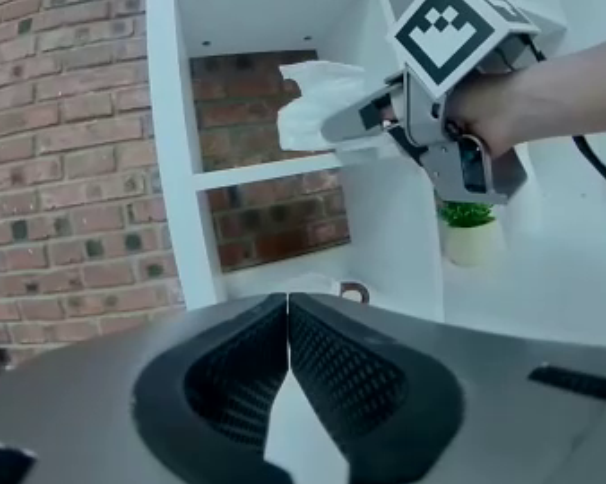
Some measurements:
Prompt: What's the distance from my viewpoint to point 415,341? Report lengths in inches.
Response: It's about 3.1 in away.

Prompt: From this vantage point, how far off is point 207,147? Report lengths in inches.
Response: Depth: 19.6 in.

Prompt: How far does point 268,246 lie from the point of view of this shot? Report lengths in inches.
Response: It's roughly 22.9 in from the lens.

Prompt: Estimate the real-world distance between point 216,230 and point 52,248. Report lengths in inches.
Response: My estimate is 13.8 in.

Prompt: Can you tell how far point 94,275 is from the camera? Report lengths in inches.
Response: The depth is 19.0 in.

